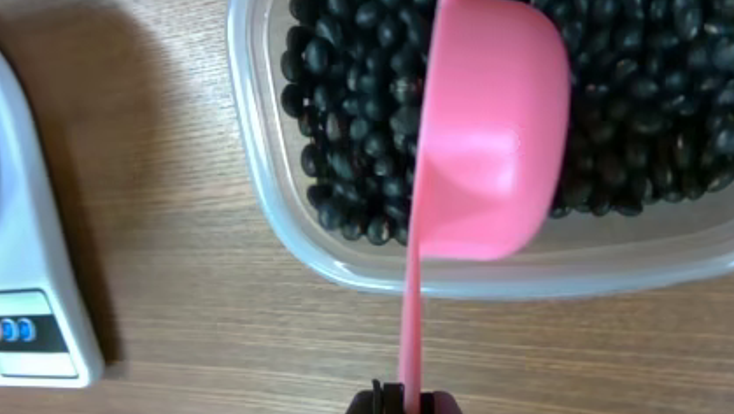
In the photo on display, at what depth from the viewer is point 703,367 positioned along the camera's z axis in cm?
20.6

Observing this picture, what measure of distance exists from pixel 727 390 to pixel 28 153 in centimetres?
33.8

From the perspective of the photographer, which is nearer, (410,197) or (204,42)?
(410,197)

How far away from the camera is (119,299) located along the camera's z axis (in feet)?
1.052

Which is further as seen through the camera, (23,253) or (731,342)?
(23,253)

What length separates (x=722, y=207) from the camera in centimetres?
14.8

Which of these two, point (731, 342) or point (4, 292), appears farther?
point (4, 292)

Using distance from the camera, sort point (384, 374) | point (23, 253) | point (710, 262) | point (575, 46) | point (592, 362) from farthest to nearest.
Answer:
1. point (23, 253)
2. point (384, 374)
3. point (592, 362)
4. point (575, 46)
5. point (710, 262)

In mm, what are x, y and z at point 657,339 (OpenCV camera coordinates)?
(113, 51, 211)

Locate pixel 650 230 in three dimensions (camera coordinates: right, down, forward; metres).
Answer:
(0.086, 0.007, 0.166)

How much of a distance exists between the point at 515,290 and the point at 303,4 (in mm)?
107

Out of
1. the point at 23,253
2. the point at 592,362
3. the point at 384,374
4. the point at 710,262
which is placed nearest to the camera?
the point at 710,262

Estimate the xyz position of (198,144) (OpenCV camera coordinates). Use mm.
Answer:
(-79, -30, 277)

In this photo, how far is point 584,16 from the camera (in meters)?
0.168

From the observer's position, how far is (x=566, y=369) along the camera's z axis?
0.747 ft

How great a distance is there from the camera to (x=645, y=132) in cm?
16.6

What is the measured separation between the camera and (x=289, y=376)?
0.934 ft

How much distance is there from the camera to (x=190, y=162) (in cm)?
28.2

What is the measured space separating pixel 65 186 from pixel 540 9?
26.7cm

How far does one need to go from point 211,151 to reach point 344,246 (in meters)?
0.123

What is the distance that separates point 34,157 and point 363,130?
209 millimetres

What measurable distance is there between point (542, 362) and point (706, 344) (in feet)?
0.206

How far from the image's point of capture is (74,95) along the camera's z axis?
0.302 metres
